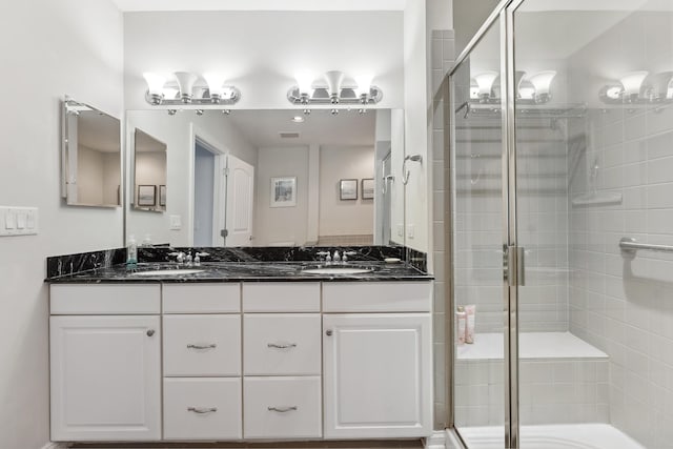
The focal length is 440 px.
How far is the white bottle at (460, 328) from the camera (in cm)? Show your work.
Endpoints: (460, 306), (461, 345)
Real size: about 17.3 cm
Size in pixels = sqrt((461 - 460)^2 + (345 - 306)^2) = 39 px
Distance = focal length * real size / size in pixels = 440 * 17.3 / 39 = 195.2 cm
